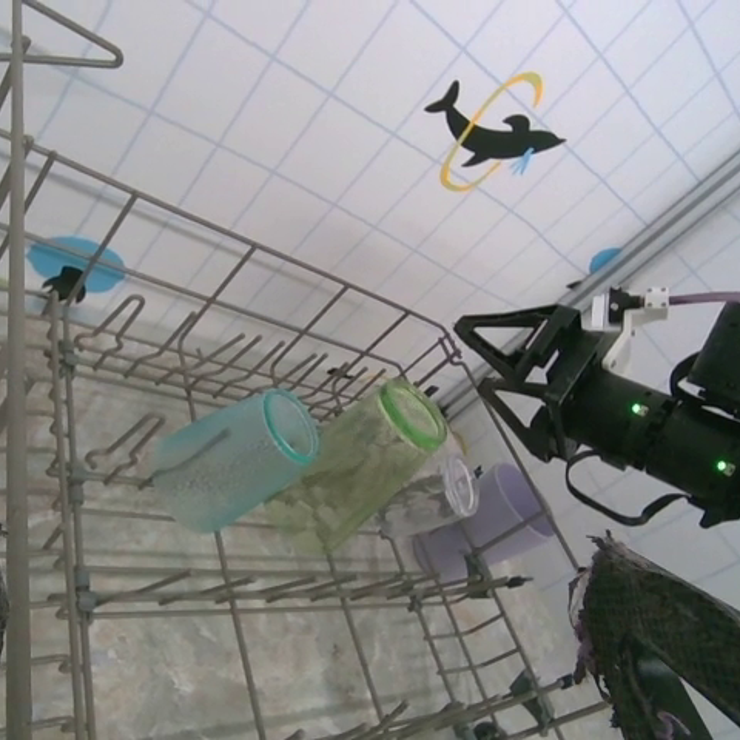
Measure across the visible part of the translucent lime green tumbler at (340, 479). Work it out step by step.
True span ≈ 15.5 cm
Opposite edges: (287, 533), (425, 395)
Span in pixels = √((425 − 287)² + (533 − 395)²) = 195 px
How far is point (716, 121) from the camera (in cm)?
67.5
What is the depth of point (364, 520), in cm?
45.3
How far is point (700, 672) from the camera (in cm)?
7.0
